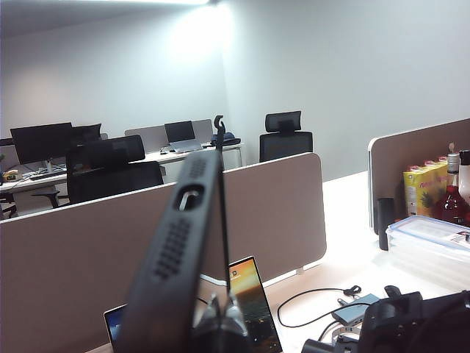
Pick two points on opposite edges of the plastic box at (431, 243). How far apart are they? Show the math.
True size ~ 16.4 cm
Edges: (423, 276), (438, 220)
Size in the image = sqrt((438 - 423)**2 + (276 - 220)**2) = 58 px
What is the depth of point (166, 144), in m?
4.224
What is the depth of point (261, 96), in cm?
424.7
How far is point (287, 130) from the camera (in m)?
2.782
